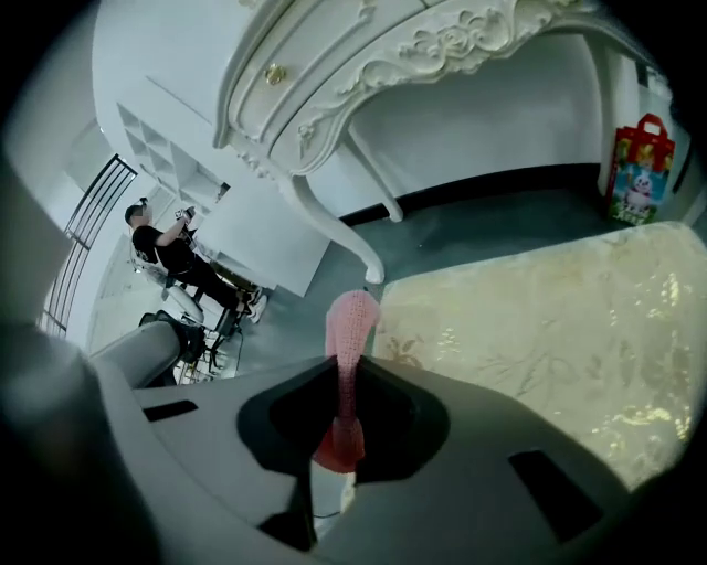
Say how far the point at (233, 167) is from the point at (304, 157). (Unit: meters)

I'd say 0.863 m.

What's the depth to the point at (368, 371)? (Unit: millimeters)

Approximately 85 mm.

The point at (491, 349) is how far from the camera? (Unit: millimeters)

It's 74 mm away.

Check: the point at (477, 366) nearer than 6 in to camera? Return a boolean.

True

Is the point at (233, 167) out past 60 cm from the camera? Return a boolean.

True

